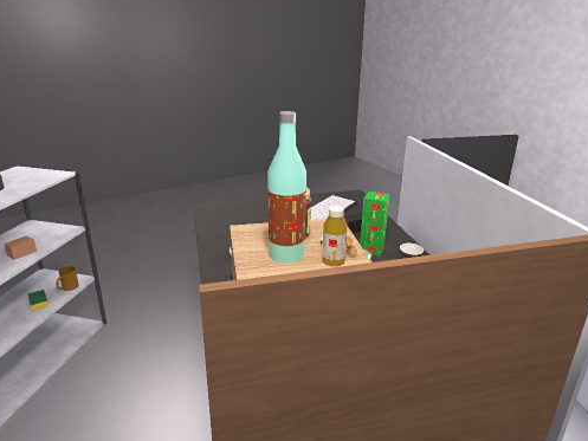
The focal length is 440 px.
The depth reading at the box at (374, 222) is 1.43 m.
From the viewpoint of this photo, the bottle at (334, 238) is 0.86 m away.
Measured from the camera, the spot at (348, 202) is 1.84 m away.
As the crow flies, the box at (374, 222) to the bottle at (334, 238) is 0.59 m.
